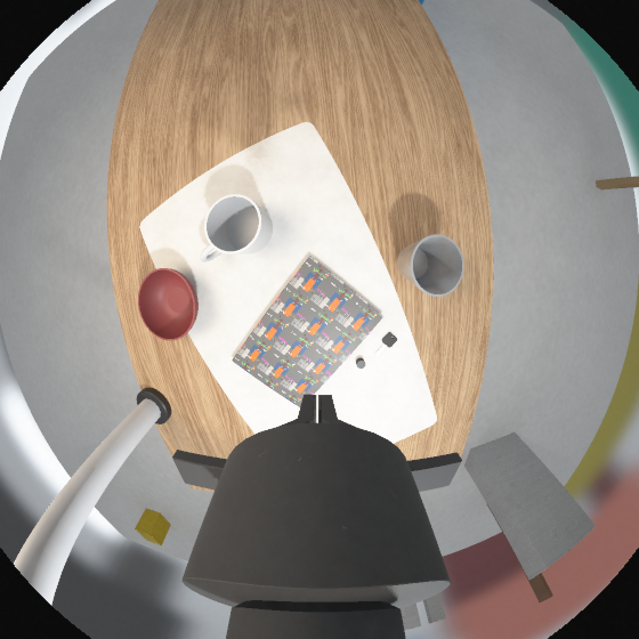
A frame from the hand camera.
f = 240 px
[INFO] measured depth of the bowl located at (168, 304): 15.1 in.
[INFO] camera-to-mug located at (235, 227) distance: 14.0 in.
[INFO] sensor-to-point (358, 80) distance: 11.3 in.
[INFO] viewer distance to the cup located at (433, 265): 14.2 in.
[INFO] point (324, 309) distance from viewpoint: 15.1 in.
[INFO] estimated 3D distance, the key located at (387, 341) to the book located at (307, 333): 5.4 in.
